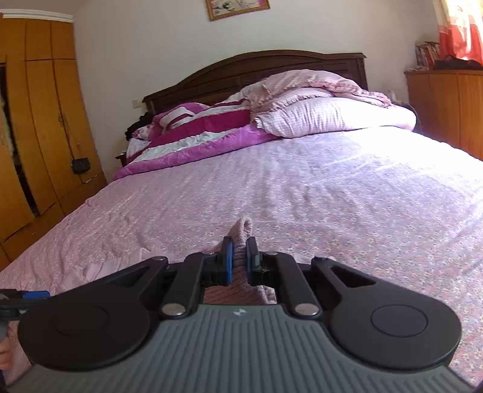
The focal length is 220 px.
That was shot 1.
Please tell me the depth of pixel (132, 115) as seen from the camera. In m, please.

2.19

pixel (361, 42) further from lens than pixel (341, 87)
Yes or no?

Yes

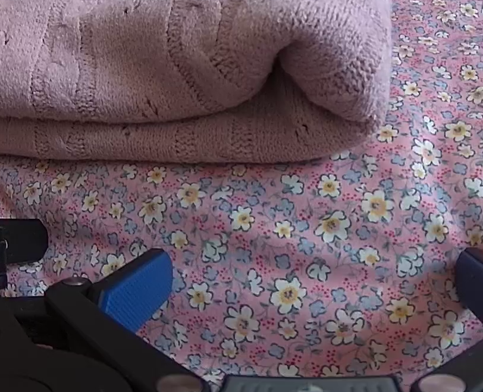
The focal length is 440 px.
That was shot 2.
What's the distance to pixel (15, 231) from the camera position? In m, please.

0.17

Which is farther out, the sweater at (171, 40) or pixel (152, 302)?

sweater at (171, 40)

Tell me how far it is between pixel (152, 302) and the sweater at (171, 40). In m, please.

0.11

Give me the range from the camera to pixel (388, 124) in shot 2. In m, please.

0.19

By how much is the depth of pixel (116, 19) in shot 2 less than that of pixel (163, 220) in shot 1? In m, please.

0.35

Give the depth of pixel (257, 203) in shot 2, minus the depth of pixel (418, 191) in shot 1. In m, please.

-0.20

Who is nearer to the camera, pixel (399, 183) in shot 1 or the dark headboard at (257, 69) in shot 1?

pixel (399, 183) in shot 1

